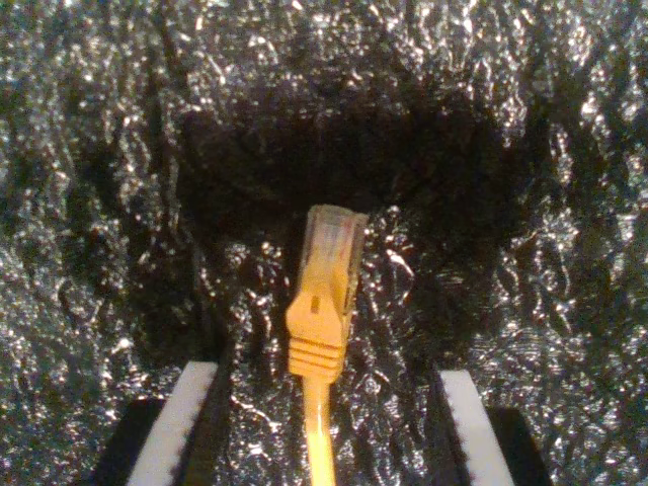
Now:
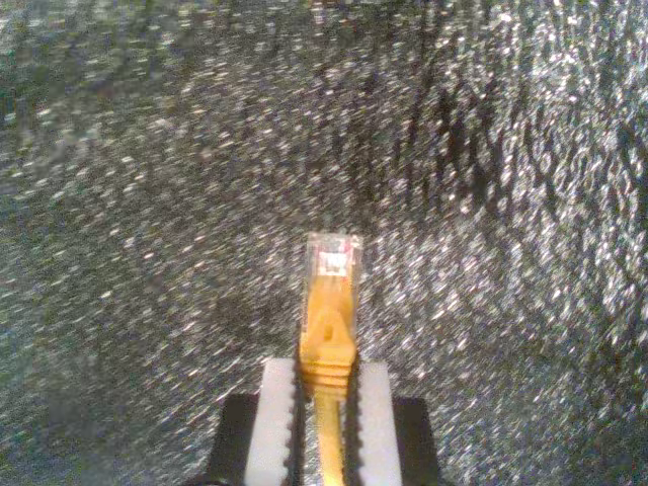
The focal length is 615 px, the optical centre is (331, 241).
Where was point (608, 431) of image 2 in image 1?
out of view
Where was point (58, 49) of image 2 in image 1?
out of view
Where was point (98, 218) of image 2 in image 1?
out of view
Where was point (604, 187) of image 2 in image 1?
[597, 479]
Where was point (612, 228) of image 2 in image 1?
out of view
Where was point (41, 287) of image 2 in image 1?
out of view
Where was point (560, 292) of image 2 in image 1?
out of view
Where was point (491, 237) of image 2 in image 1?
out of view
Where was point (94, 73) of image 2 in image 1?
out of view
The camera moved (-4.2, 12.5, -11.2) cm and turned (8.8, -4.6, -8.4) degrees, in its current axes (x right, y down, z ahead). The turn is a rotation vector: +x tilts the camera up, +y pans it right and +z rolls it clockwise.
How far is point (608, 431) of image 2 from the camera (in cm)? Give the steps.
Match in image 1: out of view, so can't triangulate
Depth by eye ≈ 29.7 cm
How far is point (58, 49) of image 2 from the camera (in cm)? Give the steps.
Match in image 1: out of view, so can't triangulate
Depth by eye ≈ 25.2 cm
